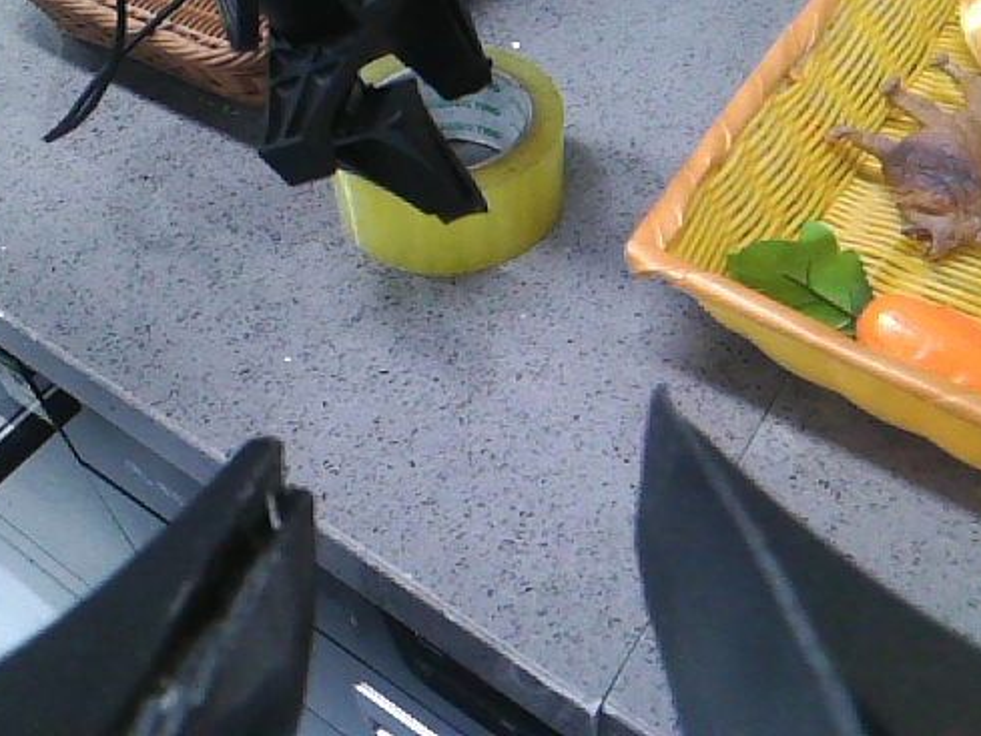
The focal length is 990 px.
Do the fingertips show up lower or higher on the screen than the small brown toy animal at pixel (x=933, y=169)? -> In the frame, the fingertips appear lower than the small brown toy animal at pixel (x=933, y=169).
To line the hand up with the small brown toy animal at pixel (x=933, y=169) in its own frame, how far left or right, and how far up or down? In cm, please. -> It's 19.4 centimetres to the right and 4.9 centimetres down.
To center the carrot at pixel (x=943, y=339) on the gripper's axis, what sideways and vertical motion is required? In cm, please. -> Aligning the claw with the carrot at pixel (x=943, y=339) in the gripper's frame takes 16.7 centimetres to the right and 8.5 centimetres down.
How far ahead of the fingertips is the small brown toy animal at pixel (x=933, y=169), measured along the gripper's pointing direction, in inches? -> Around 11.7 inches to go.
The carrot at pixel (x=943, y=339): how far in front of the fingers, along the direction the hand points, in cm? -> Around 21.3 centimetres forward.
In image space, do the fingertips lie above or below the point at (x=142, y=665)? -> In the camera image, the fingertips are above the point at (x=142, y=665).
